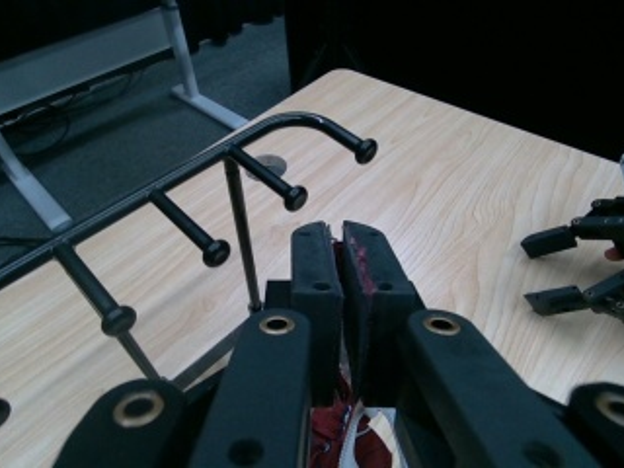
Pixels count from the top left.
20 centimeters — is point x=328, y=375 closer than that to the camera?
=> yes
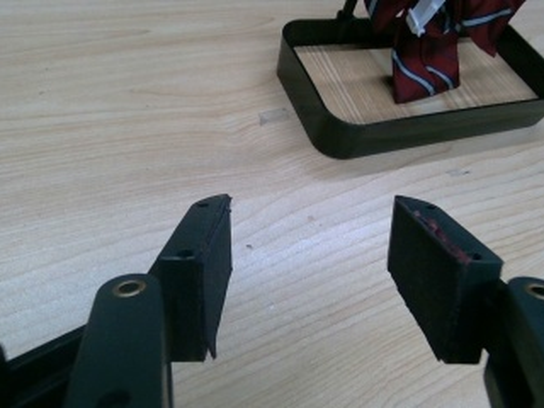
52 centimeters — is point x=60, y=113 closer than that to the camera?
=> yes
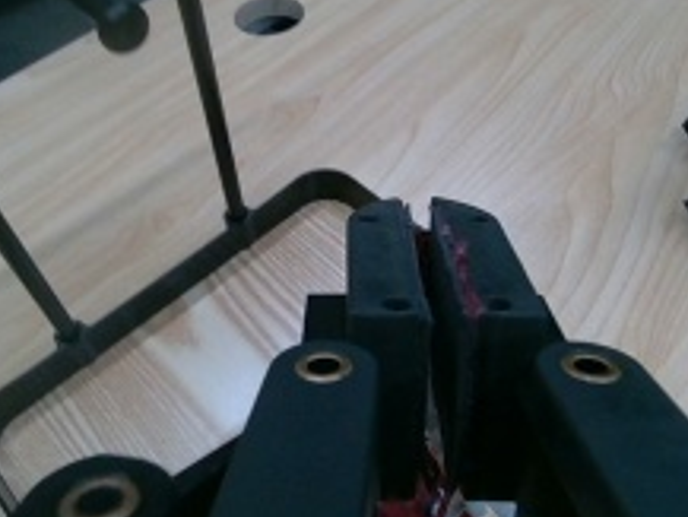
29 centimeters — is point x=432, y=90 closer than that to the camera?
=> no
